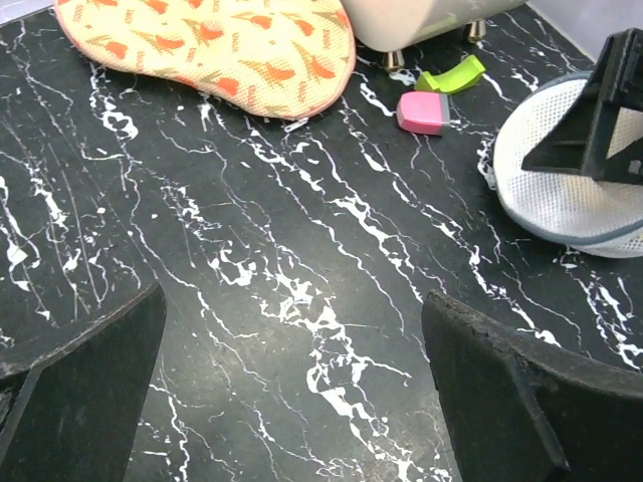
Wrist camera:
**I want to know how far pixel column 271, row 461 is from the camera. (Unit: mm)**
Maybe 335 mm.

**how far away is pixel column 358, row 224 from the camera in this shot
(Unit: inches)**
Maybe 17 in.

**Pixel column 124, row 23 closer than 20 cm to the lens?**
no

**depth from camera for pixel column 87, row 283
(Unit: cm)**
About 36 cm.

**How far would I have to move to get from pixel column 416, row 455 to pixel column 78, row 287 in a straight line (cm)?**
Looks like 32 cm.

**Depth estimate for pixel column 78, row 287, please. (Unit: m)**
Pixel column 78, row 287 sits about 0.36 m away.

